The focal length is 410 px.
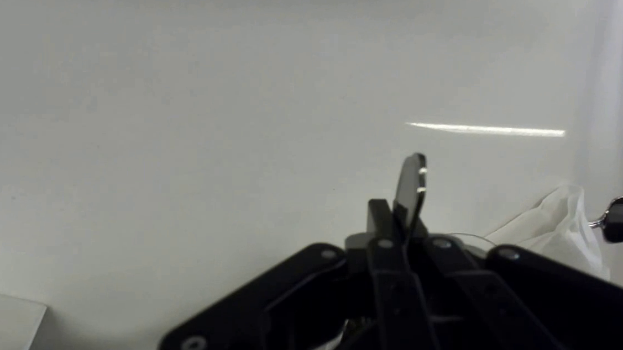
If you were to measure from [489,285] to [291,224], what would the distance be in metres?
0.176

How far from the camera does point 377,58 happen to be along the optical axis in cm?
26.2

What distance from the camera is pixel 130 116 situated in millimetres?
217

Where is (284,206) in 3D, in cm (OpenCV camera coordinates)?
(-1.7, 2.0, 26.1)

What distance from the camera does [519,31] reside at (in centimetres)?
29.7

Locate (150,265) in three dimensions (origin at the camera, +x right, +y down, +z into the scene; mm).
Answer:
(-95, 53, 238)

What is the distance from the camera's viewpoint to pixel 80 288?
0.746 ft

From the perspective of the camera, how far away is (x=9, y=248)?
0.690 ft

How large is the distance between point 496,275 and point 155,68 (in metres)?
0.191

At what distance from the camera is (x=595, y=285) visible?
4.11 inches

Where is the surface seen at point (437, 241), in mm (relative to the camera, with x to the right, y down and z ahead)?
(40, 21, 128)

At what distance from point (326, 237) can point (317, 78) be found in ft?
0.349

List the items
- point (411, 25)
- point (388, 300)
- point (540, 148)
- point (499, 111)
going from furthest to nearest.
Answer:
point (540, 148) → point (499, 111) → point (411, 25) → point (388, 300)

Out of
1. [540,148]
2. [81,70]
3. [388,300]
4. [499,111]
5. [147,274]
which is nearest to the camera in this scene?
[388,300]

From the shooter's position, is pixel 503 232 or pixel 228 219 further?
pixel 503 232

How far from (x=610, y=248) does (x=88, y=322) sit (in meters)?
0.455

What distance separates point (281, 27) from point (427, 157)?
0.449 ft

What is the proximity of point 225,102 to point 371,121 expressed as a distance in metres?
0.096

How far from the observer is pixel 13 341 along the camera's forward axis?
7.32 inches

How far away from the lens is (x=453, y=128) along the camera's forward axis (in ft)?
0.968

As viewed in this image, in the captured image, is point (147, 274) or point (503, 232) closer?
point (147, 274)

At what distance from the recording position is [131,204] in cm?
22.7
